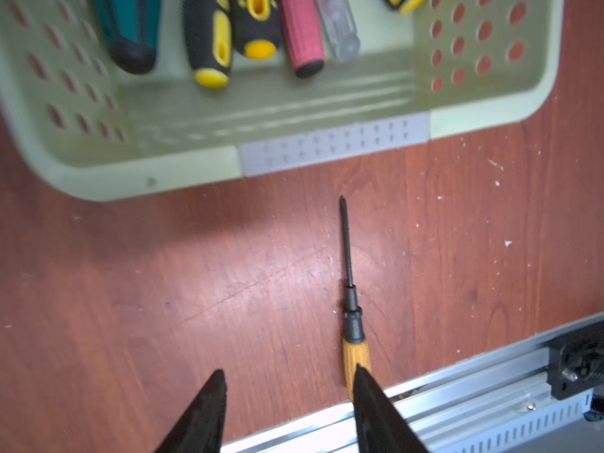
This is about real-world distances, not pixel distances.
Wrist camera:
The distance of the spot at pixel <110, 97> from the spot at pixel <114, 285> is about 112 millimeters.
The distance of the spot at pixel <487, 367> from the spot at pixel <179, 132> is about 352 millimeters.
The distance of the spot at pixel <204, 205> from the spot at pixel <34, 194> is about 99 millimeters.
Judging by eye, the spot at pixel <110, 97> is 129 millimeters from the camera.
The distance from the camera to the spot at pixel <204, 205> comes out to 173 millimeters.
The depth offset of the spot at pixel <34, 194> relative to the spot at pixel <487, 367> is -121 millimeters.
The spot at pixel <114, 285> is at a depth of 169 millimeters.
